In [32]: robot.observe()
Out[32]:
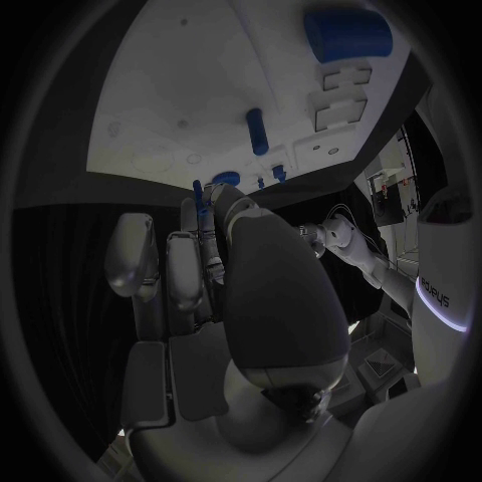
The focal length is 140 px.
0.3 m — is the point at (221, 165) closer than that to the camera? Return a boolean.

True

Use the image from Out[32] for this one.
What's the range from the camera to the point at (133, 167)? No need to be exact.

0.15 m.

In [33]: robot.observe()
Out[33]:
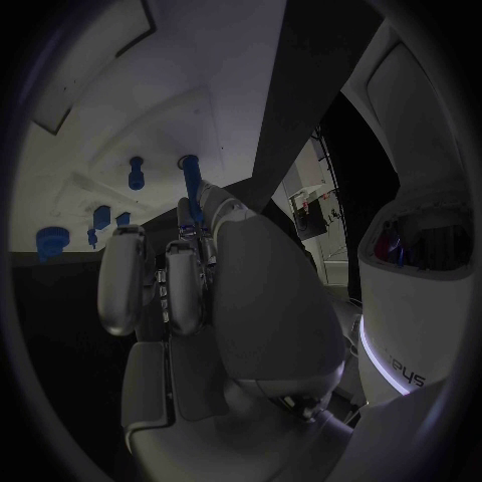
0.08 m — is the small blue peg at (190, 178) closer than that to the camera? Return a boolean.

False

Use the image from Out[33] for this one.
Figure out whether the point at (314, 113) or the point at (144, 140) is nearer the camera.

The point at (144, 140).

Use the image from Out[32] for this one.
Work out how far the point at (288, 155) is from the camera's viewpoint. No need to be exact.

0.22 m.

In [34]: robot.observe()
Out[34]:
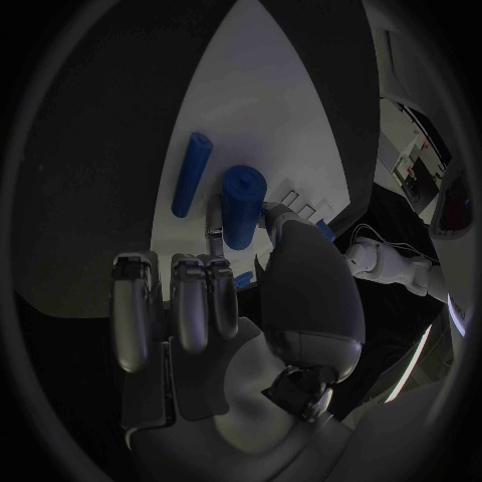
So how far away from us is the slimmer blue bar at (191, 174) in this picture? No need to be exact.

0.07 m.

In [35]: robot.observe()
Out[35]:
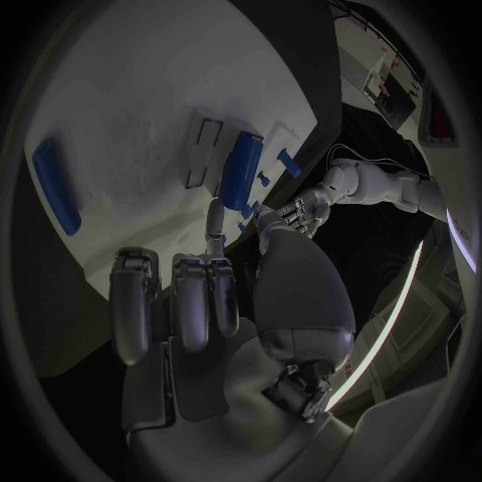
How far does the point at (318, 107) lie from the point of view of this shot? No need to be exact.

0.18 m.

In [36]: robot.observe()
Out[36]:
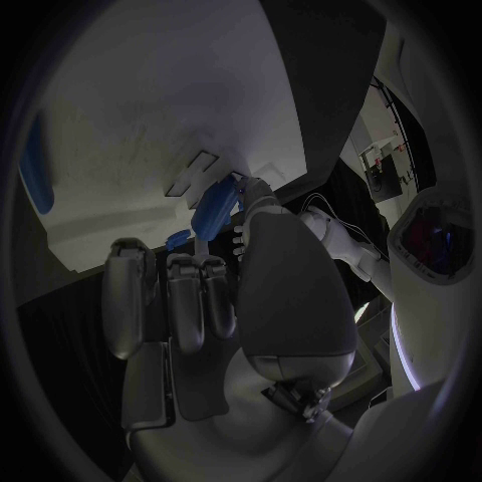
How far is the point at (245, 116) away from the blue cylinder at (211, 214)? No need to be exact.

0.08 m.

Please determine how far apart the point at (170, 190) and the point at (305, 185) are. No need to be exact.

0.47 m.

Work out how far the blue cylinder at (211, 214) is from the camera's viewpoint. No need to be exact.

0.13 m.

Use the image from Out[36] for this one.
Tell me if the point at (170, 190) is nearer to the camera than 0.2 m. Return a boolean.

True

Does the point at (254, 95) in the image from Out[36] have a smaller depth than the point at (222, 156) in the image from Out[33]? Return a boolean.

True

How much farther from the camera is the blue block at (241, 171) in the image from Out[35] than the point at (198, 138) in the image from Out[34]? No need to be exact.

0.05 m.

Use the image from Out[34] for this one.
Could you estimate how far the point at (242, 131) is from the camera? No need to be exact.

0.08 m.

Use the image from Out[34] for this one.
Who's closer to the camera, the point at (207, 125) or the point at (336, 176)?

The point at (207, 125).

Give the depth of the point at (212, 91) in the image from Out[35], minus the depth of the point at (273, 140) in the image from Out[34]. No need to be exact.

-0.02 m.

